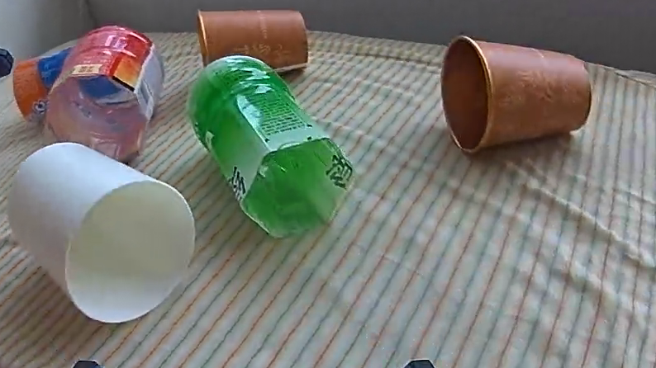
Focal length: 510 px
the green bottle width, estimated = 2.1 inches.
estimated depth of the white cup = 8.8 inches.
